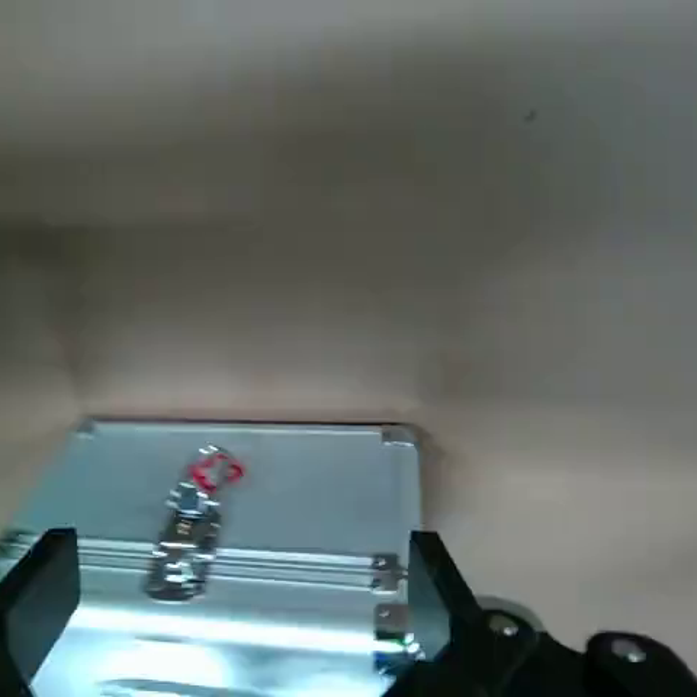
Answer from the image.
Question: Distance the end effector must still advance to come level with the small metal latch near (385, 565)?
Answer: 0.117 meters

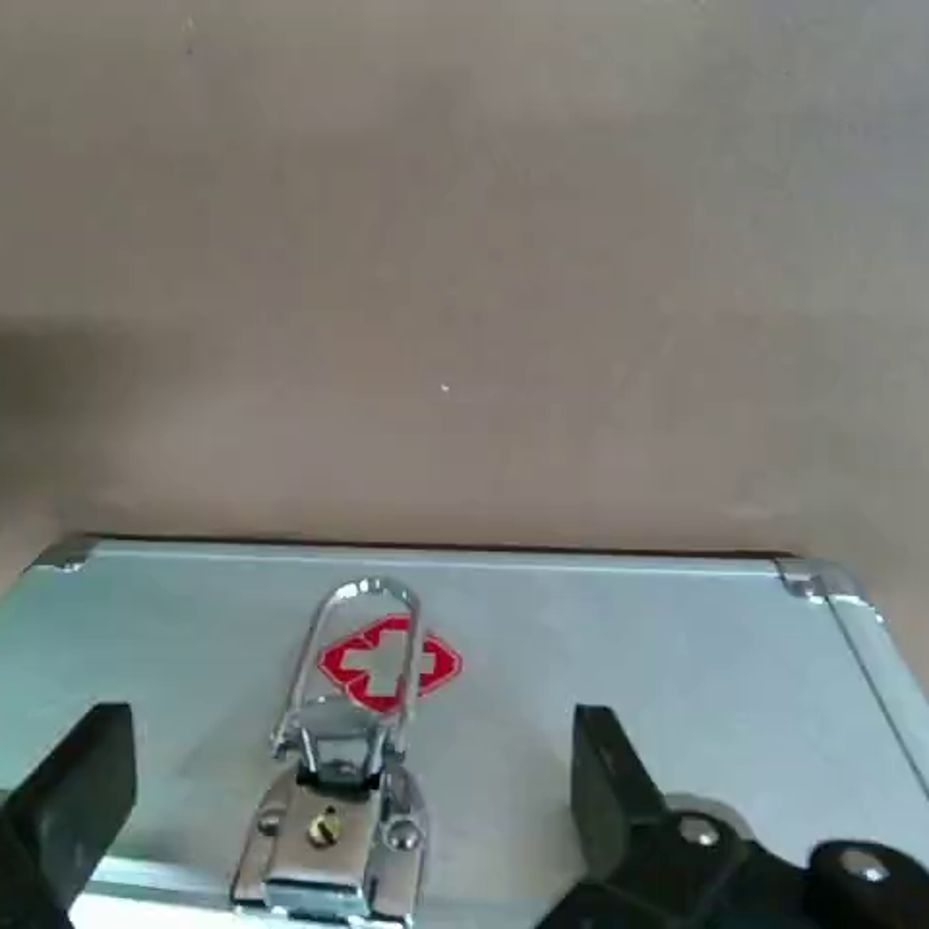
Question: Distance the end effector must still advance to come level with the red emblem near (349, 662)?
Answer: 0.024 meters

